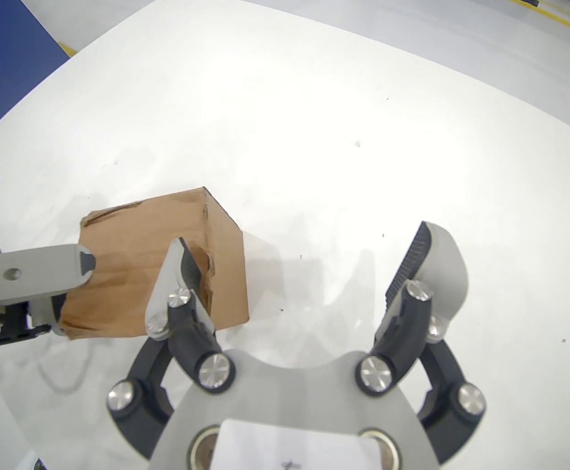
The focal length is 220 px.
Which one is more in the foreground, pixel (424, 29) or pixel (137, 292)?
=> pixel (137, 292)
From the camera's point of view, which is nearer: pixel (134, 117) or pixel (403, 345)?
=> pixel (403, 345)
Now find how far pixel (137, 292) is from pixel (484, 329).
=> ~10.1 in
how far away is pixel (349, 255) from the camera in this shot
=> ~7.7 in
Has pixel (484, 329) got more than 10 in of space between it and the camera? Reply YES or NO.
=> NO
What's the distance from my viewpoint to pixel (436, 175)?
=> ~8.4 in
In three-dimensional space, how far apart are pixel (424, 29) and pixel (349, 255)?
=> ~81.4 in
